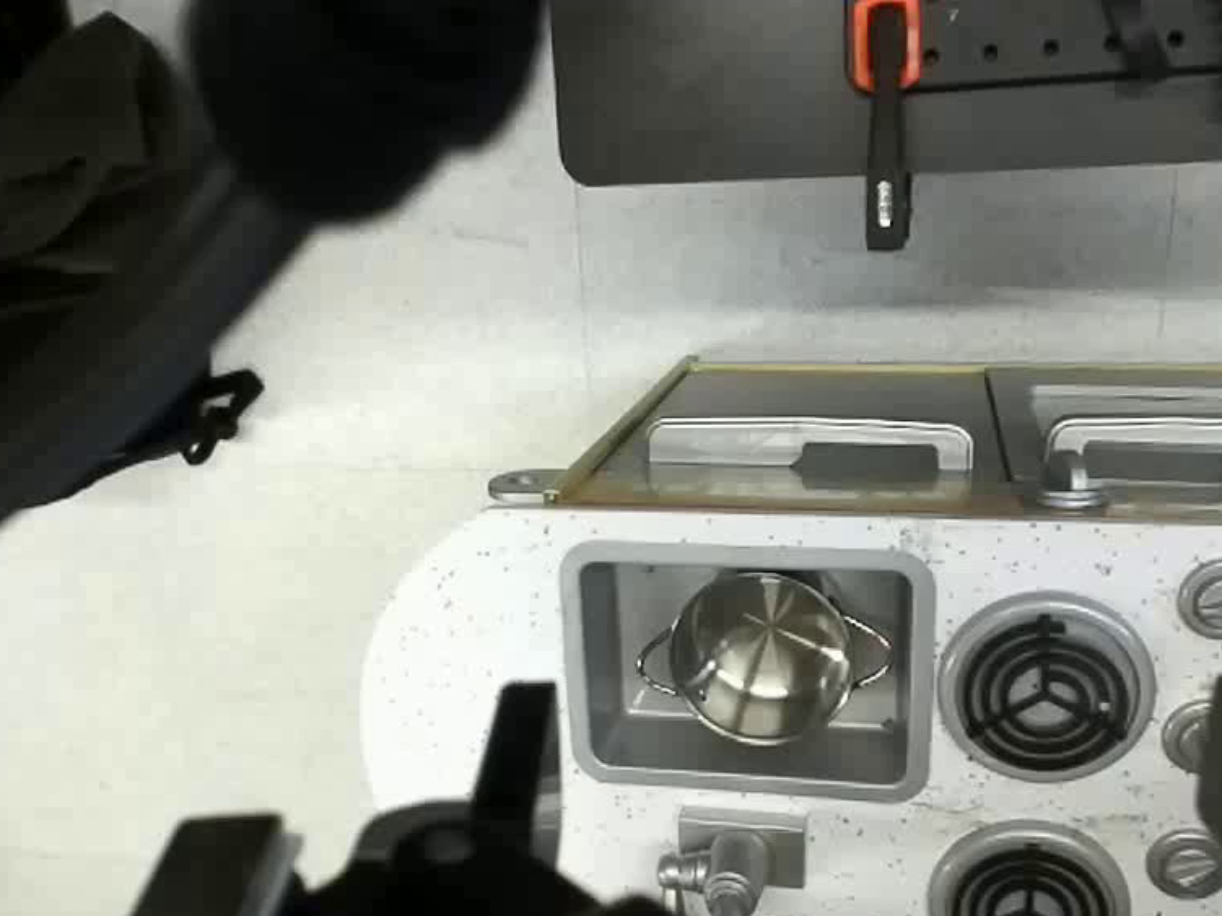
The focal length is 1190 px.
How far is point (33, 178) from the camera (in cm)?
114.5
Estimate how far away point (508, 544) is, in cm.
83.3
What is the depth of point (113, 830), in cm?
180.3
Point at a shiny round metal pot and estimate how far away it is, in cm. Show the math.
Pixel: (760, 636)
Opposite edges: (688, 602), (836, 711)
Apparent size = sqrt((836 - 688)**2 + (711 - 602)**2) = 184 px
True size ~ 13.2 cm
Depth = focal length * true size / apparent size = 1190 * 13.2 / 184 = 85.4 cm
